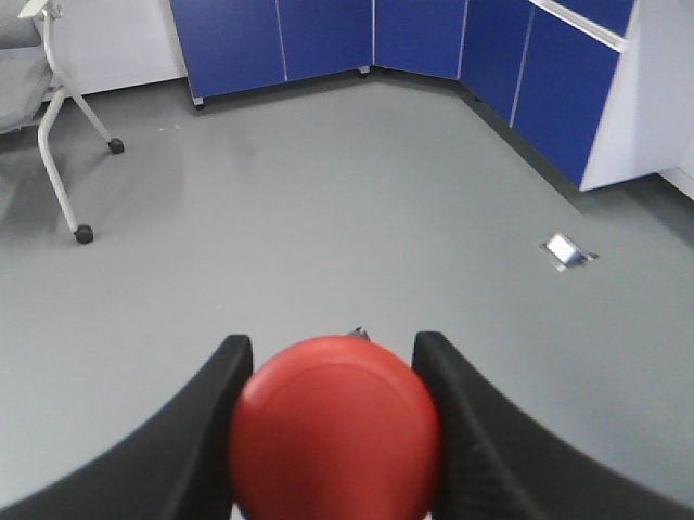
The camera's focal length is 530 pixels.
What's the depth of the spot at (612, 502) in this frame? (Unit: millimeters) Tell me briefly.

The distance from the camera to the spot at (612, 502) is 61mm.

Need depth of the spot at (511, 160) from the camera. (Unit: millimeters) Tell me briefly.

In camera coordinates, the spot at (511, 160) has a depth of 1869mm.

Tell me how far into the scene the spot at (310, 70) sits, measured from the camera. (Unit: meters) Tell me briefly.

From where the picture was taken, the spot at (310, 70) is about 2.281m away.

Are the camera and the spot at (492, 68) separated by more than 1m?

yes

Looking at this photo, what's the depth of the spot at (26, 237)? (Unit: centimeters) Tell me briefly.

Measured from the camera, the spot at (26, 237) is 170.6cm away.

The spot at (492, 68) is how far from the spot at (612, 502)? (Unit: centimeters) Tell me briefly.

The distance from the spot at (612, 502) to the spot at (492, 68) is 204.2cm.

